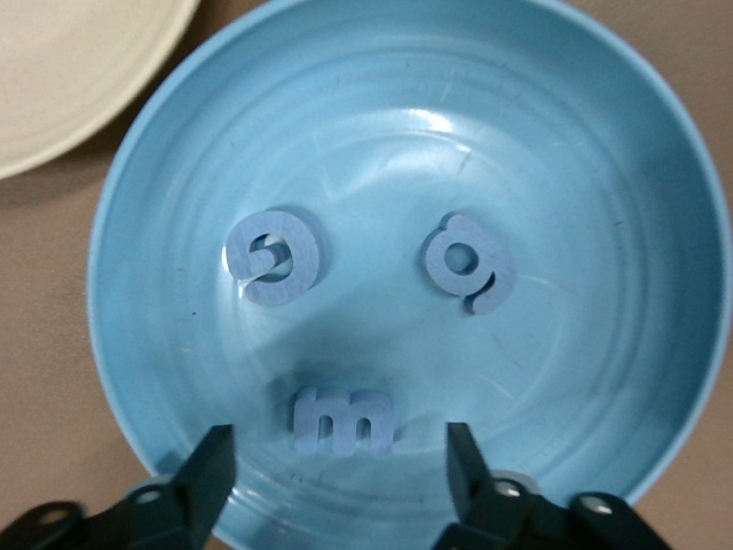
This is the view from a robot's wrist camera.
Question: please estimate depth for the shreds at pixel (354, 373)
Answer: no shreds in view

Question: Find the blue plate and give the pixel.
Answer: (573, 172)

